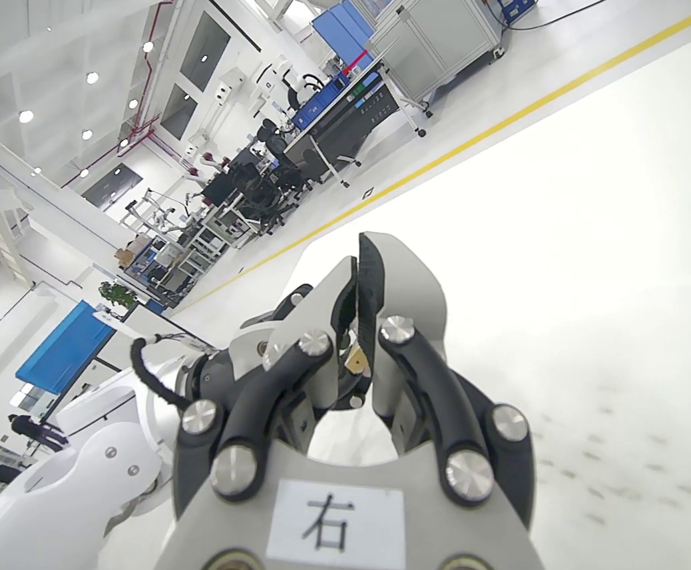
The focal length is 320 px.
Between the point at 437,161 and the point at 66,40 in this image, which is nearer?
the point at 437,161

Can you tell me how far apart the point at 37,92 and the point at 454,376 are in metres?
5.263

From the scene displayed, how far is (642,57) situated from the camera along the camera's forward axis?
1241 millimetres

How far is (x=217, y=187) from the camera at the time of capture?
4510mm

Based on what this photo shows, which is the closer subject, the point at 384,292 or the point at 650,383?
the point at 384,292

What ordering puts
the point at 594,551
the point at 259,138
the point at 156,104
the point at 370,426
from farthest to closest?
the point at 156,104
the point at 259,138
the point at 370,426
the point at 594,551

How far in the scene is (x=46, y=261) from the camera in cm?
494.7

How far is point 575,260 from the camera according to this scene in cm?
24.2

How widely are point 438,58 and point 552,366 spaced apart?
125.64 inches

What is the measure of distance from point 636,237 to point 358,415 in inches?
10.75

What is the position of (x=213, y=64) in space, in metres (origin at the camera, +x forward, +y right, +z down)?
(4.899, -2.215, -3.740)

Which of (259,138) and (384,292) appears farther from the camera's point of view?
(259,138)

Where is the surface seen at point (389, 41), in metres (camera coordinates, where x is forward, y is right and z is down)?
(2.546, 0.406, -2.131)

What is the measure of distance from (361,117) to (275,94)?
1680mm

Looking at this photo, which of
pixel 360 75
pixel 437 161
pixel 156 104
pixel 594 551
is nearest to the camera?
pixel 594 551

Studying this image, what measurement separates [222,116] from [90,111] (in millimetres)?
1986

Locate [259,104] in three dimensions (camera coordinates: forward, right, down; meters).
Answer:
(4.041, -1.140, -2.462)

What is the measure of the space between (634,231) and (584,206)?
0.051 metres

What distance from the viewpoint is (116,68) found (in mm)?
3906

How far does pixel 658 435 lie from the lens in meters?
0.157

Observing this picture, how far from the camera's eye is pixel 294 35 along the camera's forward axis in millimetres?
4379

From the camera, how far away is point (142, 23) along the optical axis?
3573 mm

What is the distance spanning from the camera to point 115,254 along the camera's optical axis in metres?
4.544
